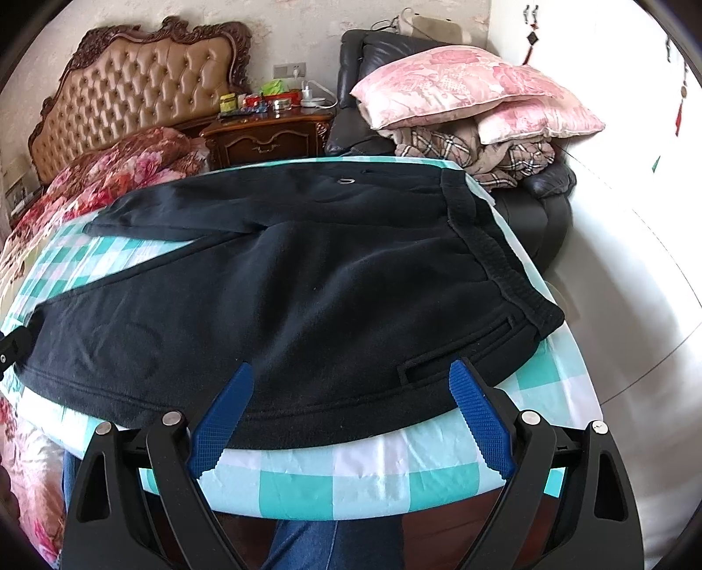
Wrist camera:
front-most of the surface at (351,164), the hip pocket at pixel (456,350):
The hip pocket at pixel (456,350).
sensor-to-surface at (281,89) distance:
106.8 cm.
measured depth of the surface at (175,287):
27.9 cm.
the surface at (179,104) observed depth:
101.1 cm.
